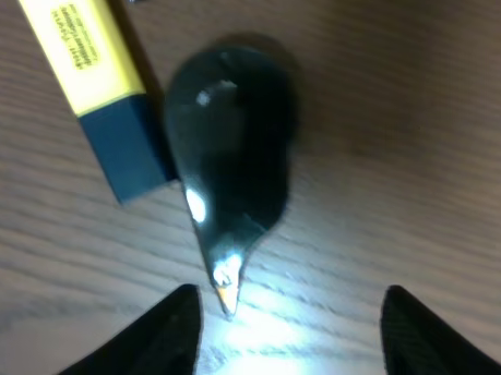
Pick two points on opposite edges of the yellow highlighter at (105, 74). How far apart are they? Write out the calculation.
True size: about 2.4 cm
Endpoints: (66, 94), (132, 61)
Size in the image = sqrt((132 - 66)^2 + (94 - 61)^2) = 74 px
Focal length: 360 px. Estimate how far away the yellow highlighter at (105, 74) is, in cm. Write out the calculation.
Depth = focal length * true size / size in the image = 360 * 2.4 / 74 = 11.7 cm
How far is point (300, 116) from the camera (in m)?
0.135
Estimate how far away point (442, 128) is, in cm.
13.7
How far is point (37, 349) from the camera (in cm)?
14.8
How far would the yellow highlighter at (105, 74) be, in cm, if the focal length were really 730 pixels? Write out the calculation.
Depth = focal length * true size / size in the image = 730 * 2.4 / 74 = 23.7 cm
